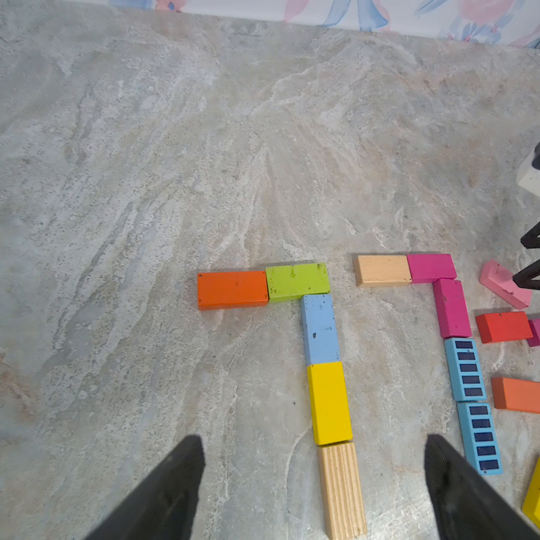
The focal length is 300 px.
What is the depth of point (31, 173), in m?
0.277
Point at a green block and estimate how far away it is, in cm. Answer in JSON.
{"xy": [299, 280], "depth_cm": 29.1}
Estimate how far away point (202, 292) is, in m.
0.264
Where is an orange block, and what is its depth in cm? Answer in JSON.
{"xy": [227, 289], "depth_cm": 27.0}
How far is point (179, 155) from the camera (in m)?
0.323
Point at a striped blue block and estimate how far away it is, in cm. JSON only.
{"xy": [476, 420], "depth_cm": 29.2}
